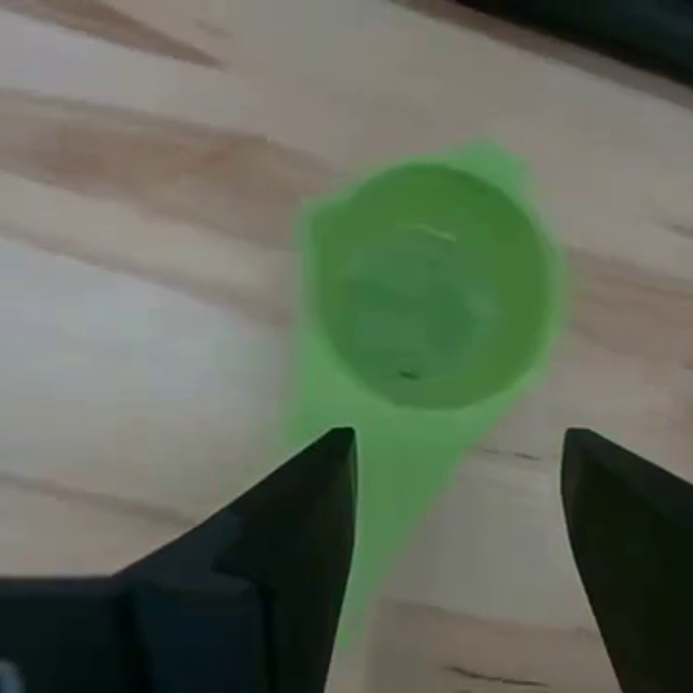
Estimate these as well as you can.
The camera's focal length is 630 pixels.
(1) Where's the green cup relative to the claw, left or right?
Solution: Left.
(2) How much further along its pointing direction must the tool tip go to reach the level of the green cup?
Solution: 3 inches.
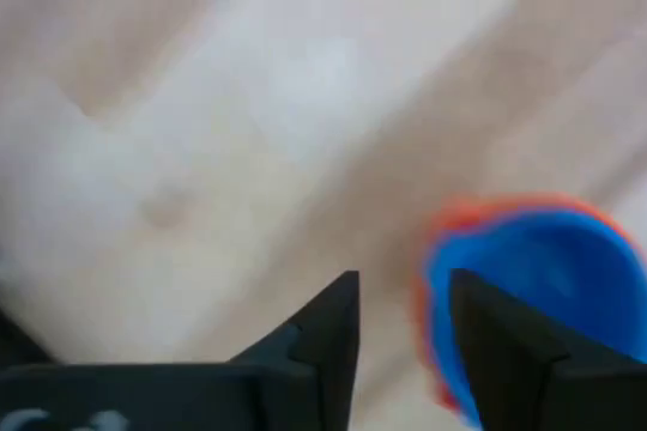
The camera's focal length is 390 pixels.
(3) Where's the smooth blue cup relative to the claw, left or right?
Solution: Right.
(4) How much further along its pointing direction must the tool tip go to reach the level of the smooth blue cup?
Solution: 2 inches.
